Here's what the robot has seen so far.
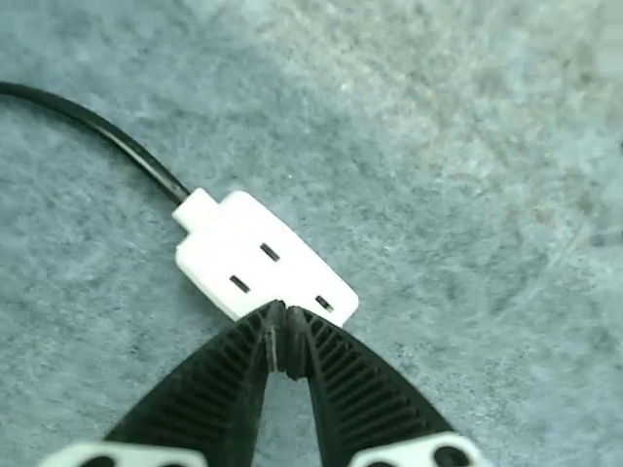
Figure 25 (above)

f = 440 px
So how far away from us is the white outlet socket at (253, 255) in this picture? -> About 126 millimetres from the camera.
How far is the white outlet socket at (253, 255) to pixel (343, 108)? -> Close to 49 millimetres.
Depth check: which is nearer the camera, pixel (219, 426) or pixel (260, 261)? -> Pixel (219, 426) is closer to the camera.
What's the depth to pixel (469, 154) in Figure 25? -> 130 millimetres, roughly.
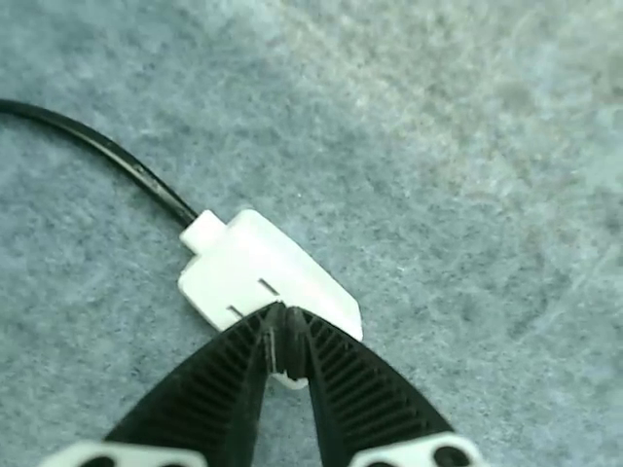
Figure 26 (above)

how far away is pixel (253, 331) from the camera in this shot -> About 110 millimetres.
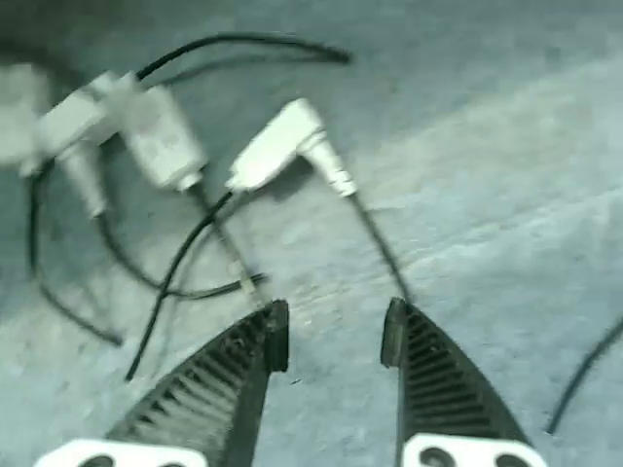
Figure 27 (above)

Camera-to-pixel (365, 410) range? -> 266 millimetres from the camera.
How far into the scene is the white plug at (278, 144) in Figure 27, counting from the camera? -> The depth is 238 millimetres.
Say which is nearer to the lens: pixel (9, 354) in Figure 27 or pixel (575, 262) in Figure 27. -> I'd say pixel (575, 262) in Figure 27.
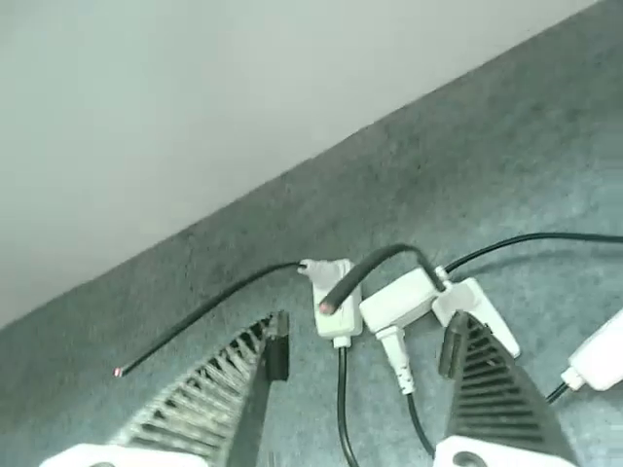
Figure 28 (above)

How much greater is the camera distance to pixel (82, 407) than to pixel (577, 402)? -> I'd say 165 millimetres.
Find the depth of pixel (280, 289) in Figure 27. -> It's 268 millimetres away.
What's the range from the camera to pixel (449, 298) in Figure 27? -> The depth is 258 millimetres.
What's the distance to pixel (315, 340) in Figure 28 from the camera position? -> I'd say 313 millimetres.
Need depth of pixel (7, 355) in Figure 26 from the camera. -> 165 millimetres.
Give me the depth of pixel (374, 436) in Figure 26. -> 82 millimetres.
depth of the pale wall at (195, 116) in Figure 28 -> The camera is 305 millimetres from the pale wall at (195, 116) in Figure 28.
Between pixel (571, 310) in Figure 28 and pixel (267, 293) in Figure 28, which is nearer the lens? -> That's pixel (571, 310) in Figure 28.
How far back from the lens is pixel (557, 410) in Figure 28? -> It's roughly 236 millimetres from the lens.
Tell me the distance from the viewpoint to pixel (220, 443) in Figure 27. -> Close to 78 millimetres.
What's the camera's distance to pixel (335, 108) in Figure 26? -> Its depth is about 160 millimetres.
